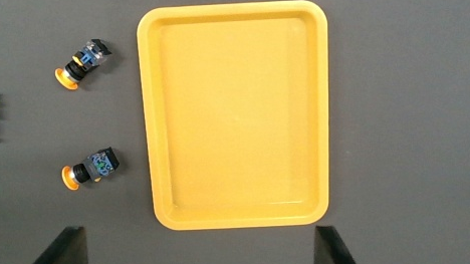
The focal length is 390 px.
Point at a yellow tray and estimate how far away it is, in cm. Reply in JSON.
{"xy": [234, 73], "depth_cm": 58.0}
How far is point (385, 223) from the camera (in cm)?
62.0
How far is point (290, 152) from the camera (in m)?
0.60
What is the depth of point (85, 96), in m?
0.59
